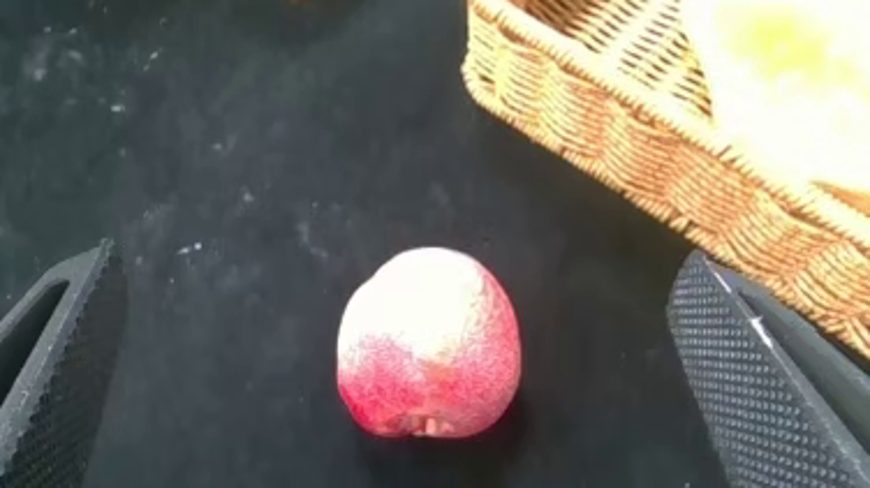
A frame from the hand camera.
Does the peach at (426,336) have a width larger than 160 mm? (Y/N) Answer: N
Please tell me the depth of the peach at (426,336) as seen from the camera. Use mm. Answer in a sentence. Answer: It's roughly 255 mm from the lens.
